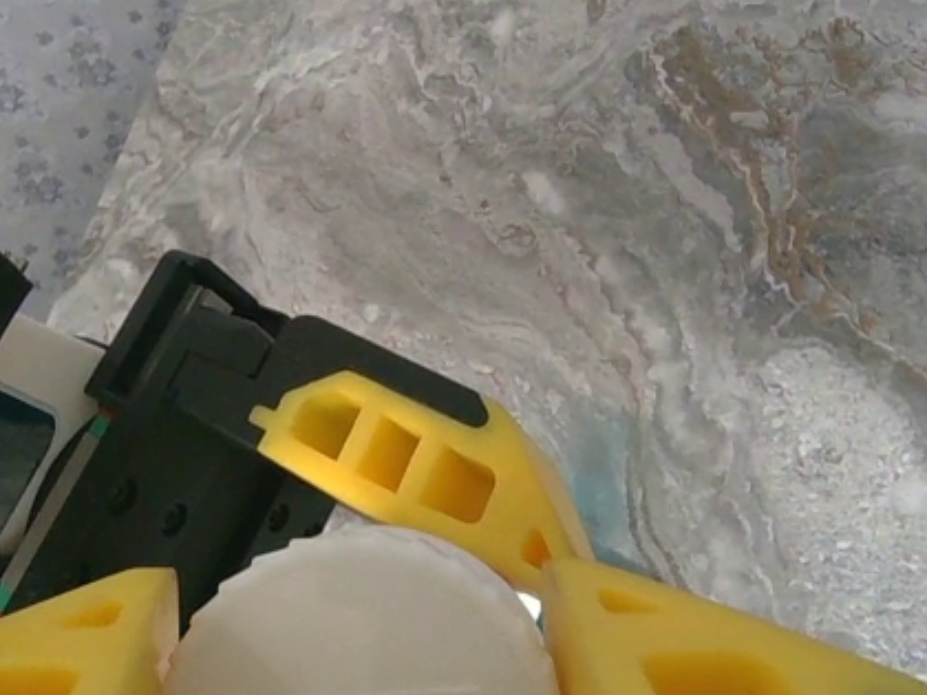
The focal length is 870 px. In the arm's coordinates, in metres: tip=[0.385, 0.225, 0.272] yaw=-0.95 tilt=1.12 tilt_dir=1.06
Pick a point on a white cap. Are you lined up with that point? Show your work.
White cap: pixel (360, 674)
Going straight down, the gripper lands at: (357, 609)
Gap right in the picture ≈ 0.011 m
Gap up in the picture ≈ -0.008 m
Picture right, in the arm's axes = (cos(yaw), sin(yaw)) = (cos(-0.95), sin(-0.95)) = (0.582, -0.813)
Picture up, in the arm's axes = (-sin(yaw), cos(yaw)) = (0.813, 0.582)
Move = gap right × picture right + gap up × picture up = 0.011 × (0.582, -0.813) + (-0.008) × (0.813, 0.582) = (0.000, -0.014) m
New position = tip + move = (0.385, 0.225) + (0.000, -0.014) = (0.385, 0.211) m
Length of the move = √(0.000² + (-0.014)²) = 0.014 m
Lined up (within 0.02 m)? 0.014 < 0.02, so yes
